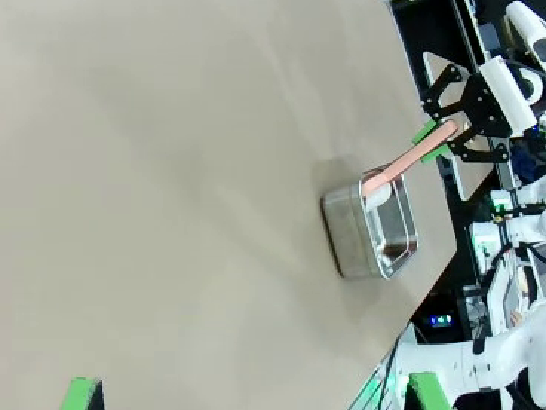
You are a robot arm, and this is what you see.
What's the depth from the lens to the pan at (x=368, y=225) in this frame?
59.3cm
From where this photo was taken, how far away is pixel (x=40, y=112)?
31.9cm
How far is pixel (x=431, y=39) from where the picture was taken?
454.5cm
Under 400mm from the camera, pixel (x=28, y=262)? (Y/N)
Y
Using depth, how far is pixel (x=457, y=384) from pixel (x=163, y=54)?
91.1cm
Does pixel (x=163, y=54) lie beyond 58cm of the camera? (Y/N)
N
